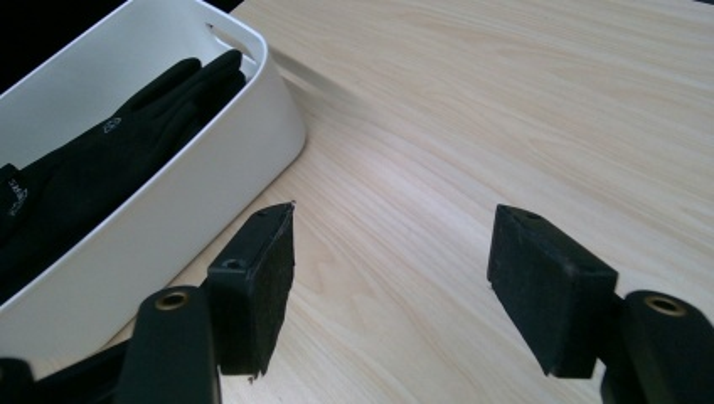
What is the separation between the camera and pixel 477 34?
33.6 cm

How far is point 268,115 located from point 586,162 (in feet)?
0.74

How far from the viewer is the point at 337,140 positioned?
0.32 metres

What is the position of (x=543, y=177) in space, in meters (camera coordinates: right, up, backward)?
(0.131, 0.017, -0.257)

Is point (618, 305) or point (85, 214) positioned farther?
point (85, 214)

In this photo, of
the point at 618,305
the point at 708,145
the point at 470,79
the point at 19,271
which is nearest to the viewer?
the point at 618,305

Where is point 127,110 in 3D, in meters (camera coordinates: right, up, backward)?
(-0.163, 0.065, -0.259)

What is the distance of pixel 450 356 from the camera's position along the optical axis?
0.22 m

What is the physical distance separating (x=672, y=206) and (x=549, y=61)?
0.478 feet

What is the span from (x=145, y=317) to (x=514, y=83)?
12.34 inches

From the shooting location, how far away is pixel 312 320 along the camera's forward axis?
25.0 cm

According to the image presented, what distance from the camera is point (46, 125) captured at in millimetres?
331

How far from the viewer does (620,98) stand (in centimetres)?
27.0

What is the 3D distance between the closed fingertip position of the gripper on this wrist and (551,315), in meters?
0.05

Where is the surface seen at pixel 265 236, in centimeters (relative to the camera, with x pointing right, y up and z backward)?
(-2.0, -0.8, -8.1)

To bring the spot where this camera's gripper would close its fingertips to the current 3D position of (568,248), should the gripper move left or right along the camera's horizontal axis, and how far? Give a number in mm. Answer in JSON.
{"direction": "right", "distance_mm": 35}

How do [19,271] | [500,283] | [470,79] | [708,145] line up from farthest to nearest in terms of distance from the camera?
[470,79], [708,145], [19,271], [500,283]

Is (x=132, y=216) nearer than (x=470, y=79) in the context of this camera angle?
Yes

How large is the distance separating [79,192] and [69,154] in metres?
0.04

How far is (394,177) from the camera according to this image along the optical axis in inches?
11.26

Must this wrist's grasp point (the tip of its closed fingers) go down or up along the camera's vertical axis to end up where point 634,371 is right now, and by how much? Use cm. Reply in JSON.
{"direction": "down", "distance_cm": 2.2}

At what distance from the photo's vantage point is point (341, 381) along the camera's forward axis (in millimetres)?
228

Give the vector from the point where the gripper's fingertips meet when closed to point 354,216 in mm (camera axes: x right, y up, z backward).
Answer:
(-10, -4, -167)

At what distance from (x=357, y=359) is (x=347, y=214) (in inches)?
4.07

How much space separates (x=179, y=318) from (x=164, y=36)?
14.94 inches

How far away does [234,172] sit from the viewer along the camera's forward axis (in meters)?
0.27

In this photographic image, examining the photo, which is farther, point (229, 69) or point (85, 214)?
point (229, 69)
